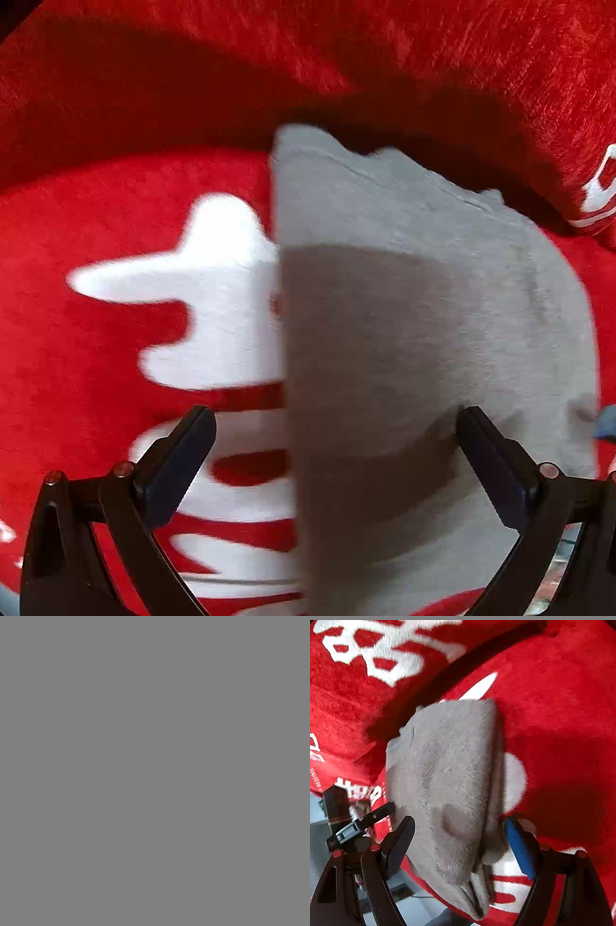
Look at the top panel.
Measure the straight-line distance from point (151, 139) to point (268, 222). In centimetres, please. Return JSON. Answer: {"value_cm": 8.5}
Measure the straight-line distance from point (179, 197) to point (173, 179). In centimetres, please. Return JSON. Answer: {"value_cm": 1.3}
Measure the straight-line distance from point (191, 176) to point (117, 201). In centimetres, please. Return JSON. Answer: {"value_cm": 4.7}
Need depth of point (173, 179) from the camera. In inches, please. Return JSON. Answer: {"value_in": 5.5}
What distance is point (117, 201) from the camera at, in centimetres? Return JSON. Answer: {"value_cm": 13.3}
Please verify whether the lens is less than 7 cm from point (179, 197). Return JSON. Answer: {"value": false}
